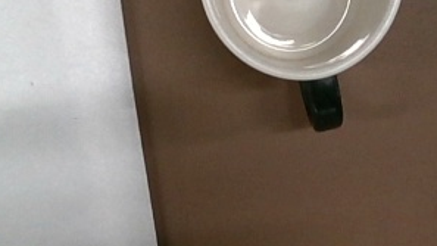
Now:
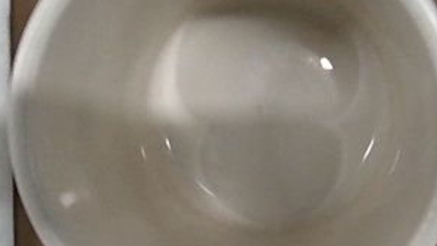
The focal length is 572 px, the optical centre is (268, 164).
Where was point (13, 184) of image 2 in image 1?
[130, 44]
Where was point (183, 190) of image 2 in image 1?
[237, 28]
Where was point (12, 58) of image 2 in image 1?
out of view
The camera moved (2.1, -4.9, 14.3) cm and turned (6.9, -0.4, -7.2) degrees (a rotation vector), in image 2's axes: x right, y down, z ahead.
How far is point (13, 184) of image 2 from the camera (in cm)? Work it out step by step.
In image 1: (130, 44)
Lens distortion: small
Without the rotation = (130, 44) rotated by (-6.9, 0.4, 7.2) degrees = (148, 99)
Disparity in x = 148 - 13 = 135 px
Pixels from centre = 148 - 268 = -120 px
Depth = (focal length * move right - pixels from centre * move ahead) / disparity = (572 * 2.1 - (-120) * 14.3) / 135 = (1201.2 - (-1716)) / 135 = 2917.2 / 135 = 21.6 cm
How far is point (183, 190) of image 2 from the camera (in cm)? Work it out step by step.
In image 1: (237, 28)
Lens distortion: small
Without the rotation = (237, 28) rotated by (-6.9, 0.4, 7.2) degrees = (254, 96)
Disparity in y = 96 - 190 = -94 px
Pixels from centre = 96 - 164 = -68 px
Depth = (focal length * move down - pixels from centre * move ahead) / disparity = (572 * (-4.9) - (-68) * 14.3) / (-94) = (-2802.8 - (-972.4)) / (-94) = -1830.4 / (-94) = 19.5 cm
